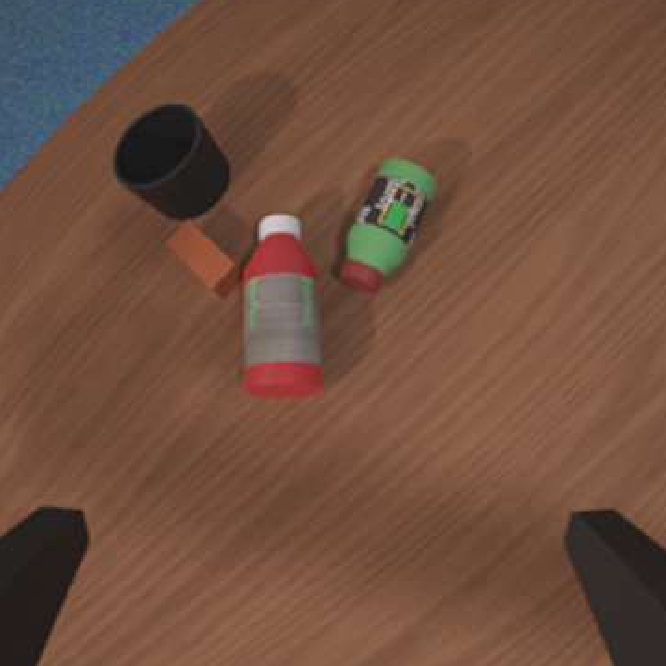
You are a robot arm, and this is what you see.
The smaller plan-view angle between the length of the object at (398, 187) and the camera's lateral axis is 64°.
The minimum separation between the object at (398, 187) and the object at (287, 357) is 0.6 inches.
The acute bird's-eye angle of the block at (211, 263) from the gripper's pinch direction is 46°.
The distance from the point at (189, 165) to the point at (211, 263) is 3.2 inches.
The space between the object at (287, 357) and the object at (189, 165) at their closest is 2.7 inches.
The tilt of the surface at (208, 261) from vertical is 90°.
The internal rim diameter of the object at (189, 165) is 3.0 inches.
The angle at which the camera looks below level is 68°.
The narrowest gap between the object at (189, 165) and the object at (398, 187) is 5.2 inches.
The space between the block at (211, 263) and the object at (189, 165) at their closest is 0.5 inches.
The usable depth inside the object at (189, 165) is 2.5 inches.
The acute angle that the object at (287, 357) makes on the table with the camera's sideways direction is 87°.
